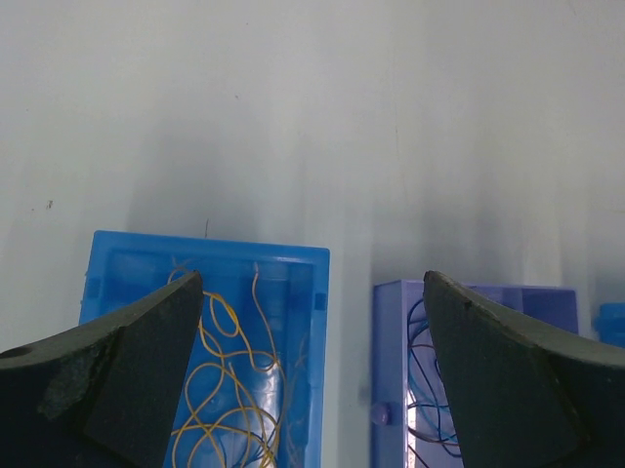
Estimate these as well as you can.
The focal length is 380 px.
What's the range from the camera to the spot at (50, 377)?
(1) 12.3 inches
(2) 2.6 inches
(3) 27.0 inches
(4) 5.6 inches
2

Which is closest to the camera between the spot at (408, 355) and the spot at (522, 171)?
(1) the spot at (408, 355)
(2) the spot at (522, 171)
1

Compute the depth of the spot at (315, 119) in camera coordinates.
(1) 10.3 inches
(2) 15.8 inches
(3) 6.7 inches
2

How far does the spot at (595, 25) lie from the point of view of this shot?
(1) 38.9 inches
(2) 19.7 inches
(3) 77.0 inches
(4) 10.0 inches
2

